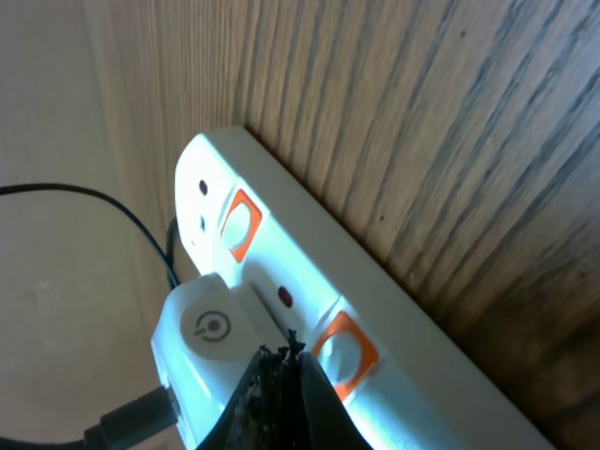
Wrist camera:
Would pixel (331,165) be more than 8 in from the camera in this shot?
No
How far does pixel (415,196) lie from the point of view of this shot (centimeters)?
About 9.9 cm
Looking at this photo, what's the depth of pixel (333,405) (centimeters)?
About 6.6 cm
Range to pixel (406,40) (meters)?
About 0.087 m
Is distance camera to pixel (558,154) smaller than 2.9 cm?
No
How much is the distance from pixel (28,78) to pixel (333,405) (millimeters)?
About 397 mm
